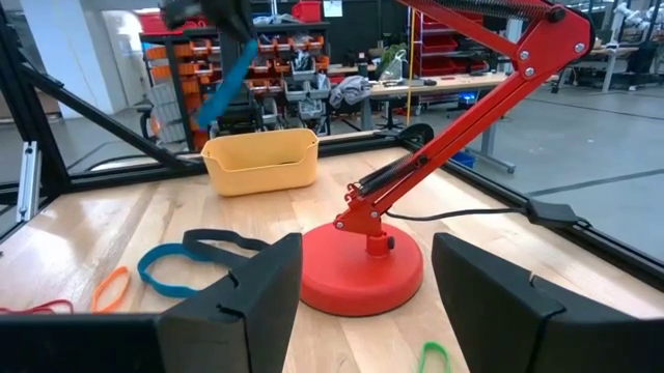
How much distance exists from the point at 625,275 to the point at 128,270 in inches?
21.50

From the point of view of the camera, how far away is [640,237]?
5.917 ft

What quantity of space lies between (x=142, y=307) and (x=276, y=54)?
2021 millimetres

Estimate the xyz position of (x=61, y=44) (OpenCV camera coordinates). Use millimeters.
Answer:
(-3412, -1806, 4187)

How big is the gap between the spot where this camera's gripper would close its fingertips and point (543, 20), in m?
0.217

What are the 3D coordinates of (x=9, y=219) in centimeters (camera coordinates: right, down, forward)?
(-57.8, 5.6, 59.7)

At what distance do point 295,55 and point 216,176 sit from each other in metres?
1.739

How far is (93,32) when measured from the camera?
170.28 inches

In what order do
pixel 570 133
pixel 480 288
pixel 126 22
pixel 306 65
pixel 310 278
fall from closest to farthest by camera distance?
1. pixel 480 288
2. pixel 310 278
3. pixel 306 65
4. pixel 570 133
5. pixel 126 22

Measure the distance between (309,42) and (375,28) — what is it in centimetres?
164.1

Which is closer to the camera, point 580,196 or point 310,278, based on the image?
point 310,278

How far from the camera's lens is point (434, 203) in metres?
0.517

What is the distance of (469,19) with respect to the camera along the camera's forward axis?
0.848 feet

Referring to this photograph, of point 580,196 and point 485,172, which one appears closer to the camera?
point 580,196

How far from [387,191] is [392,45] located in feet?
11.899

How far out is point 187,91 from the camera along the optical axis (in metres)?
2.390

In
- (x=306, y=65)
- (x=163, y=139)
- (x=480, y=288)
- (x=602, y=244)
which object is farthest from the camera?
(x=163, y=139)

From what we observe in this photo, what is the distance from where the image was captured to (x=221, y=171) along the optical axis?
557 mm

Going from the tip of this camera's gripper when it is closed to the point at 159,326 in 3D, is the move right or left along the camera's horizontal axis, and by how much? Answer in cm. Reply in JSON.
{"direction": "left", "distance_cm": 2.9}

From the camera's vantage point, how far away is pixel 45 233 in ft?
1.660

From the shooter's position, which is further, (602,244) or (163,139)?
(163,139)

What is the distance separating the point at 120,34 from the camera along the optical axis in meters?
4.694

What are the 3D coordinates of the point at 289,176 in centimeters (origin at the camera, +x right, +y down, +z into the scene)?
(-7.5, -1.9, 58.5)

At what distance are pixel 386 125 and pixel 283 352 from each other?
11.770 ft

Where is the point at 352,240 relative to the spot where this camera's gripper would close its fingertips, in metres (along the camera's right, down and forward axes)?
(0.011, 0.042, 0.276)

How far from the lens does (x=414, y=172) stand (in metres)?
0.295

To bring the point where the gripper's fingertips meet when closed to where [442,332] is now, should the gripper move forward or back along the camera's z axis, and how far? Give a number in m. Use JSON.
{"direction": "forward", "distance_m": 0.180}
